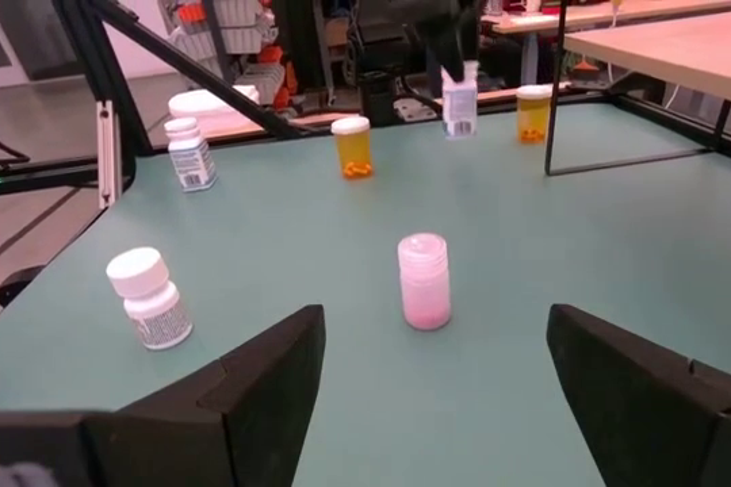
> Determine whether the gripper is lined up with the small pink translucent bottle to a tolerance of 20 mm. Return a boolean.
false
